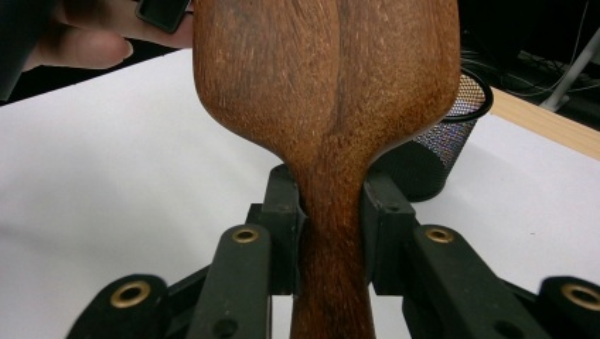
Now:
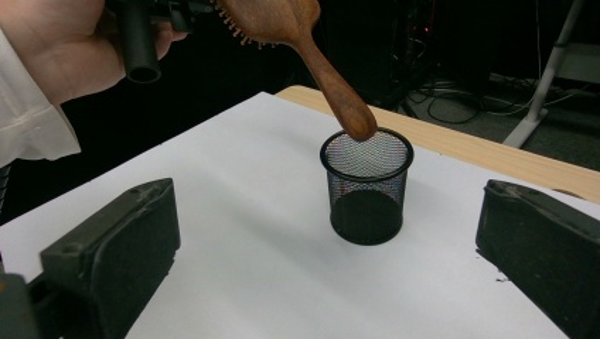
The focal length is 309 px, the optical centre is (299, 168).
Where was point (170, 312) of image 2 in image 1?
[163, 247]
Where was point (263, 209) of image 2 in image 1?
hidden
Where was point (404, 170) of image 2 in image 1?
[479, 113]
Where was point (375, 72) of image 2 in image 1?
hidden
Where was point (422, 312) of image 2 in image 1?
hidden
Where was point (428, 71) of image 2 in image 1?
hidden
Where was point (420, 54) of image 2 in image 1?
hidden
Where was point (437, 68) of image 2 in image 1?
[464, 35]
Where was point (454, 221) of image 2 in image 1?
[505, 190]
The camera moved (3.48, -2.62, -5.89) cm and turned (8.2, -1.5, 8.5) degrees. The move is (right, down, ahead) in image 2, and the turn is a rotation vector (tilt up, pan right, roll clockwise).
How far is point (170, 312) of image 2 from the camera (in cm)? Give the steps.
Same point in image 1: (163, 247)
Lens distortion: small
With the camera's turn undone = (163, 247) rotated by (-8.2, 1.5, -8.5) degrees = (183, 315)
Parallax in x = 183 - 170 = 13 px
Pixels from centre = 183 - 299 = -116 px
Depth = (focal length * move right - pixels from centre * move ahead) / parallax = (309 * 3.48 - (-116) * (-5.89)) / 13 = (1075.32 - 683.24) / 13 = 392.08 / 13 = 30.2 cm
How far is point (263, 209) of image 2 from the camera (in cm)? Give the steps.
Same point in image 1: hidden, so can't triangulate
Depth ~ 39.4 cm
